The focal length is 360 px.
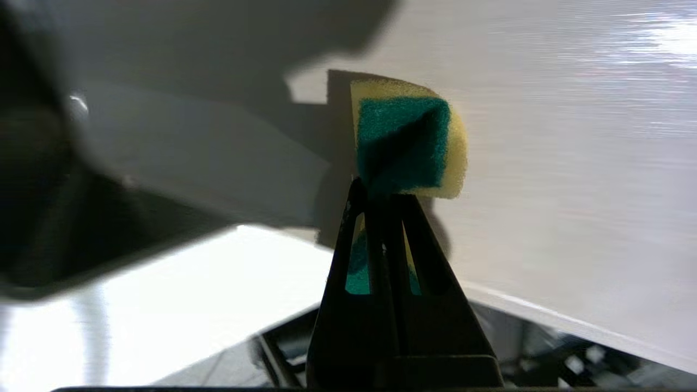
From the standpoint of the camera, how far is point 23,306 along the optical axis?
18.8 centimetres

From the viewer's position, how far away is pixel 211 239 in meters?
0.22
